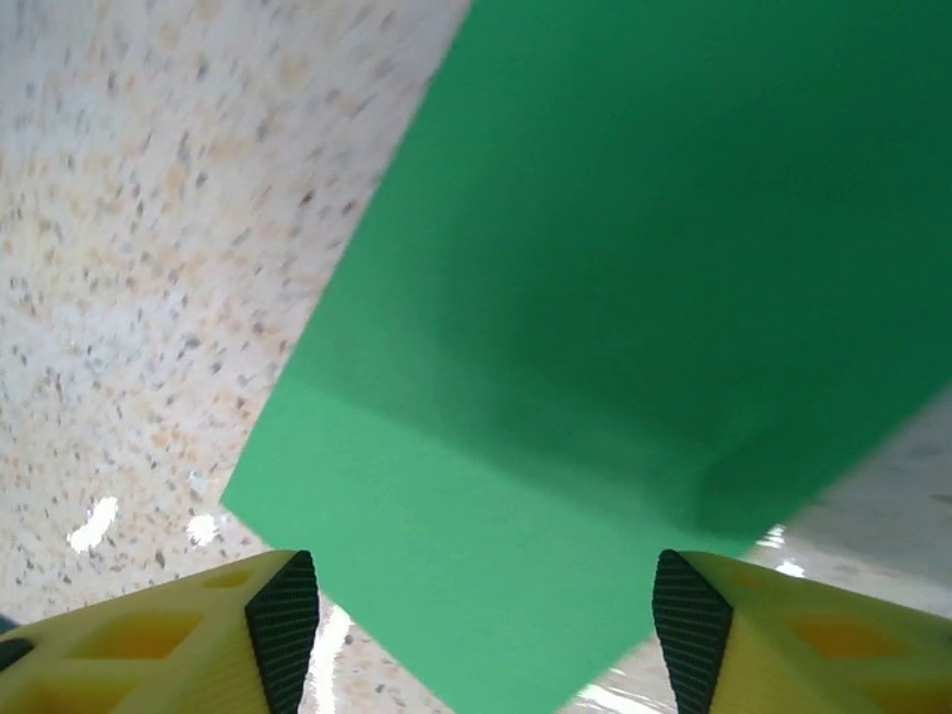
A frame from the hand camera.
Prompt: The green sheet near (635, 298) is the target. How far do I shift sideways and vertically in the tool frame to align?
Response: 0.025 m right, then 0.038 m up

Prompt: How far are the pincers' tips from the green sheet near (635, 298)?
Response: 0.052 m

